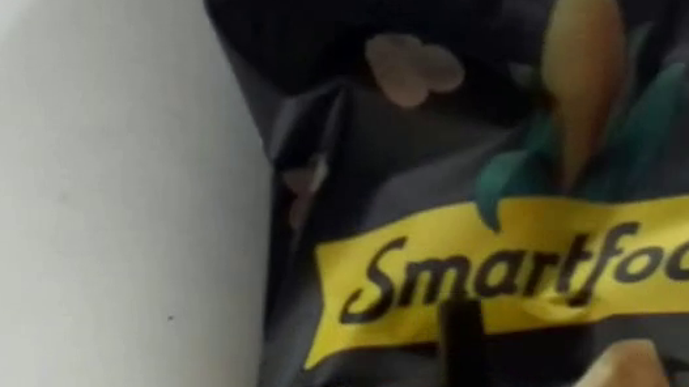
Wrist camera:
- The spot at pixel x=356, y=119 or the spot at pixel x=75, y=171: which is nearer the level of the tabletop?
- The spot at pixel x=75, y=171
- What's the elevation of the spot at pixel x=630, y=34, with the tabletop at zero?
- Approximately 5.0 centimeters
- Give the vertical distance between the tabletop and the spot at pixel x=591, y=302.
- Approximately 5.4 centimeters
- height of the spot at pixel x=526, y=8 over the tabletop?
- Approximately 4.5 centimeters
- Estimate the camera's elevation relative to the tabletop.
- Approximately 19.7 centimeters
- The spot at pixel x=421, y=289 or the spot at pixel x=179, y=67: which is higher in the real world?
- The spot at pixel x=421, y=289
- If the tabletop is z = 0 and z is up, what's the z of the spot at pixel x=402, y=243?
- Approximately 4.9 centimeters
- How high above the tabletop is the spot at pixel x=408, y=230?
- Approximately 4.9 centimeters
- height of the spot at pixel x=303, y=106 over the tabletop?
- Approximately 4.1 centimeters
